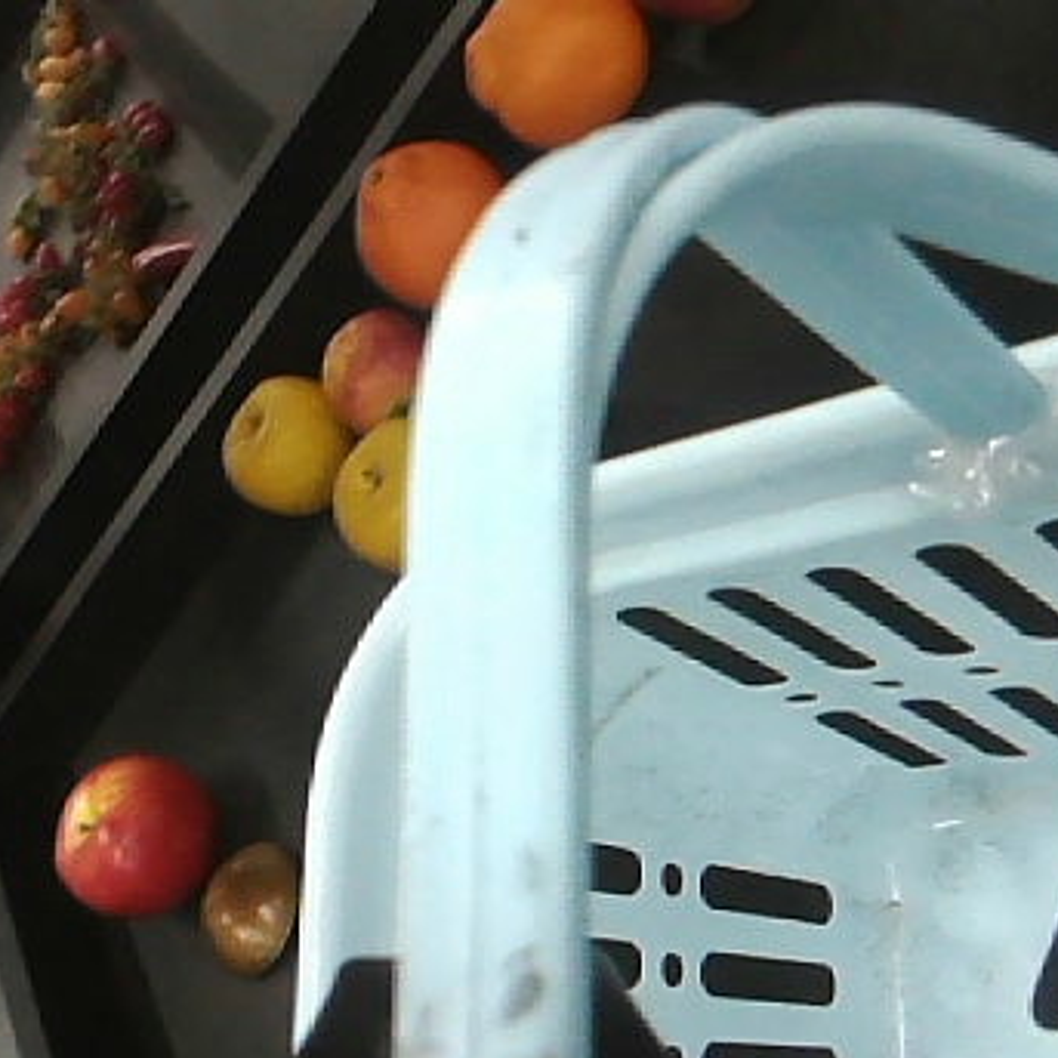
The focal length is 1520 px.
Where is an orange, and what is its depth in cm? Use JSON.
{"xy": [553, 63], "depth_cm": 79.5}
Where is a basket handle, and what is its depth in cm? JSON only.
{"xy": [806, 198], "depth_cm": 12.5}
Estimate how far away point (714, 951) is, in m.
0.291
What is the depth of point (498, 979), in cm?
8.5
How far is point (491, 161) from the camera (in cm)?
89.5
